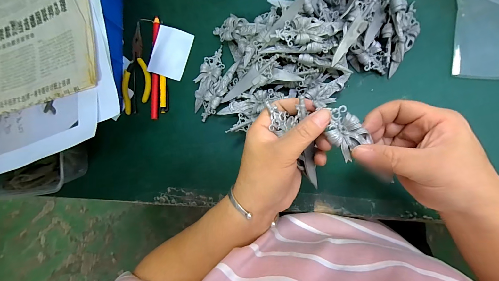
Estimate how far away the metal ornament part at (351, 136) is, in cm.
19.9
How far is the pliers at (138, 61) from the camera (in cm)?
34.4
